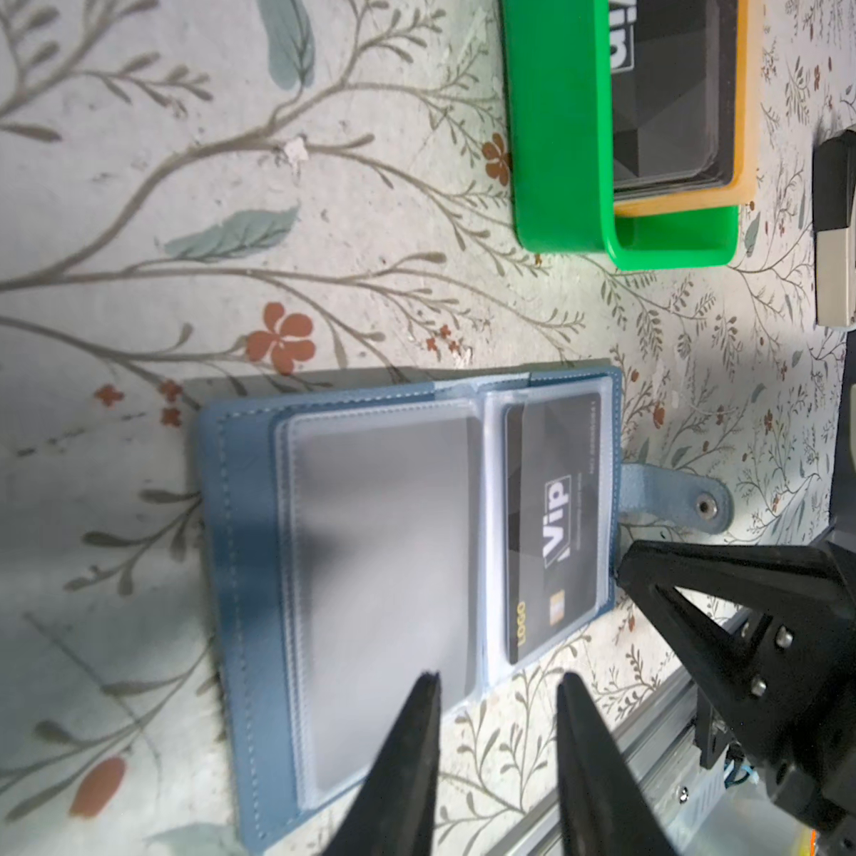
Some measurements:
<question>Which object has the smaller distance to the gripper's fingertips, the black card located at <551, 533> or the blue card holder located at <248, 593>?</question>
<answer>blue card holder</answer>
<question>which direction does the blue card holder located at <248, 593> need to be dragged to reach the green tray located at <558, 148>, right or left?</question>
<answer>right</answer>
<question>can you tell me if the blue card holder located at <248, 593> is down or up from the green tray located at <558, 148> in the picture?</question>
<answer>down</answer>
<question>Does moving the gripper forward 2 inches result in the fingertips stopping short of the green tray located at <558, 148>? (Y/N)</question>
<answer>Y</answer>
